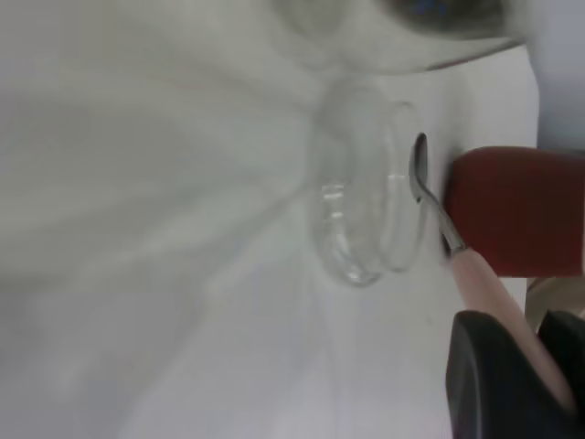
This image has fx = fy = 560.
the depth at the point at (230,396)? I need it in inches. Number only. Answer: 7.1
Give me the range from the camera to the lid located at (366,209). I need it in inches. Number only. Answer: 10.7
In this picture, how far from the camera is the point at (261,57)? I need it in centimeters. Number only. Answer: 18.9
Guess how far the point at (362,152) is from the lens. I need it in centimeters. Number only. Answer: 26.4
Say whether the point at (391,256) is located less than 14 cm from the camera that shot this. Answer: No
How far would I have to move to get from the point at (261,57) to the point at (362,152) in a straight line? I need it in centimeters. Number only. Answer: 8.9
